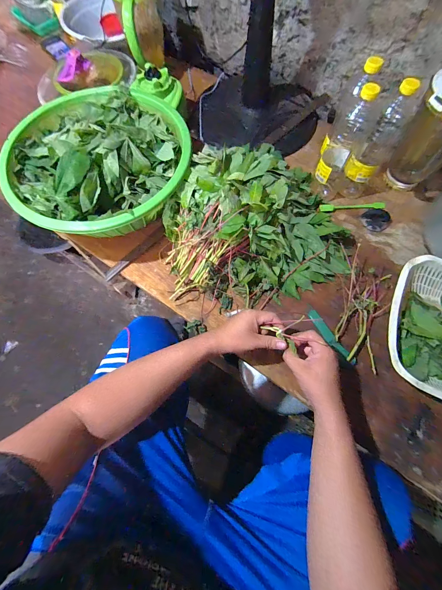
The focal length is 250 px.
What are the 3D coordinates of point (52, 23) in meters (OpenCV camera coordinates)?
(-0.627, -1.007, 0.938)

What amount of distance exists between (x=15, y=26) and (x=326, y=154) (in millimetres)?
1362

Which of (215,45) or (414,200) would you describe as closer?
(414,200)

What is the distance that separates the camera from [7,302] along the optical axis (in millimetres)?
1123

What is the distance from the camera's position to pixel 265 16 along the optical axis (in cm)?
60.7

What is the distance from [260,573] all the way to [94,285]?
1.129 meters

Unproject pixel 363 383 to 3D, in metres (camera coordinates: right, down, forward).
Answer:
(0.308, 0.190, 0.545)

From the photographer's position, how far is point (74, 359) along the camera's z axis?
3.402 feet

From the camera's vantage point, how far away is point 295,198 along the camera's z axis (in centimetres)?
57.6

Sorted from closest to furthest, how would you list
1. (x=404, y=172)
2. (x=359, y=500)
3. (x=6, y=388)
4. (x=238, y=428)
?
(x=359, y=500) → (x=404, y=172) → (x=238, y=428) → (x=6, y=388)

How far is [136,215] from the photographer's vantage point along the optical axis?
0.524 metres

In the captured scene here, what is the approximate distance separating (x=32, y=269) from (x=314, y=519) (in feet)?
4.519

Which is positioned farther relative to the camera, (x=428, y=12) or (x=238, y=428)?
(x=238, y=428)

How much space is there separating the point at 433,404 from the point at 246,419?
1.829ft

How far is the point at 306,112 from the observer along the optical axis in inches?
30.78

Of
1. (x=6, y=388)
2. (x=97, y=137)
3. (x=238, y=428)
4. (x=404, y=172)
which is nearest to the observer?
(x=97, y=137)

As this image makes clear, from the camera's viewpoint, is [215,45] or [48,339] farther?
[48,339]

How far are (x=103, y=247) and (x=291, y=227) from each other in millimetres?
483

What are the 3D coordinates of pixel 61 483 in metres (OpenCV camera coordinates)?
(-0.200, 0.236, 0.316)

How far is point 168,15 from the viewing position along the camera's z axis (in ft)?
2.984

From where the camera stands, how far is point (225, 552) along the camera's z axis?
37.3 cm

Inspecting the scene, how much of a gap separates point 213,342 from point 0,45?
1.340 m

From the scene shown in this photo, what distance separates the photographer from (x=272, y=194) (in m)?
0.547
